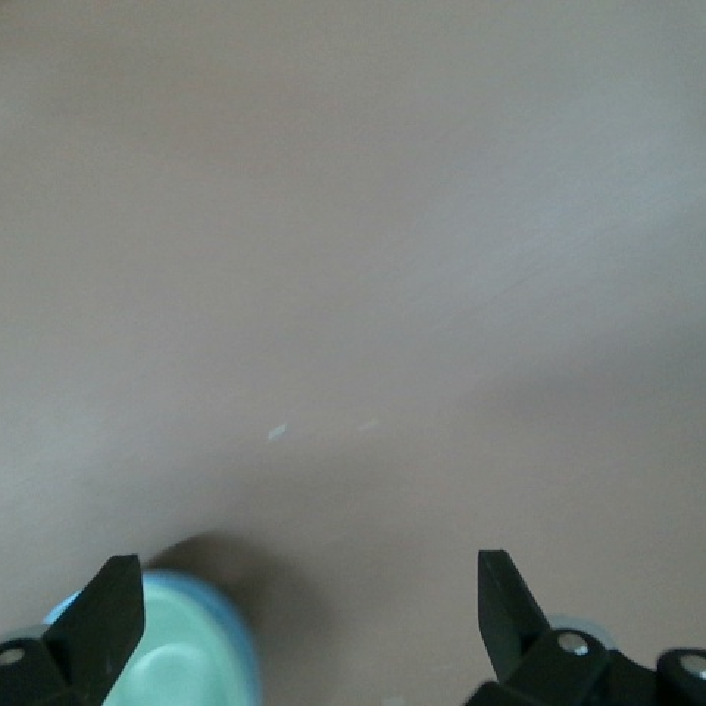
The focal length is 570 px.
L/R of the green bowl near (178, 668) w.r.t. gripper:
Left.
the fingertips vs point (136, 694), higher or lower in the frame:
Higher.
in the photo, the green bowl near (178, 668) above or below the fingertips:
Below.
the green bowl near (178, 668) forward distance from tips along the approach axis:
5.9 inches.
